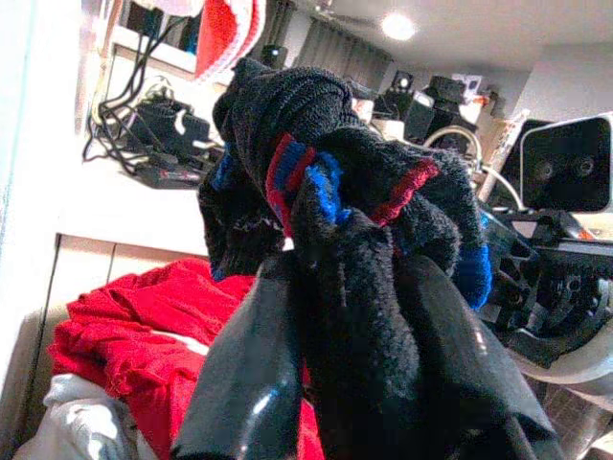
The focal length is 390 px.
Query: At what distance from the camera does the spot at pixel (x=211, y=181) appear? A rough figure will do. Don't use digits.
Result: one hundred forty millimetres
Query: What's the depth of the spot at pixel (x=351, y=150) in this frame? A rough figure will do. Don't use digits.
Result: ninety-three millimetres
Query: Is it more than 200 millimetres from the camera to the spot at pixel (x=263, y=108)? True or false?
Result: false
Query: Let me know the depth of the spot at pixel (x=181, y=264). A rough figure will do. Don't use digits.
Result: four hundred thirteen millimetres
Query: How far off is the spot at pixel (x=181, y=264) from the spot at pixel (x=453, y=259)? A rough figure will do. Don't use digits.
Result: three hundred sixty-seven millimetres
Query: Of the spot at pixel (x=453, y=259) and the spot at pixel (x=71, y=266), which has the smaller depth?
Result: the spot at pixel (x=453, y=259)
